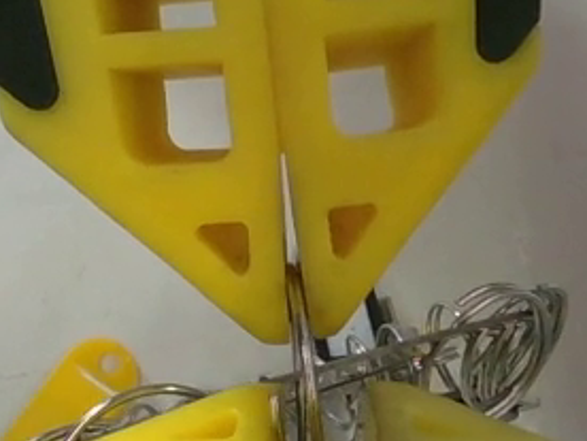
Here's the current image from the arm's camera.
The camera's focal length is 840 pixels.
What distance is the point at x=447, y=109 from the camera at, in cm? approx. 8.0cm
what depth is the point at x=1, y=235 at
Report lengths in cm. approx. 24.7cm
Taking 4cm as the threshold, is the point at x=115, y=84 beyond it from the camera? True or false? true
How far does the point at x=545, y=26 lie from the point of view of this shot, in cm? approx. 31.9cm
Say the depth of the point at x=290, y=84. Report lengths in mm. approx. 78mm
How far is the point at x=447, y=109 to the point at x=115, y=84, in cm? approx. 3.2cm
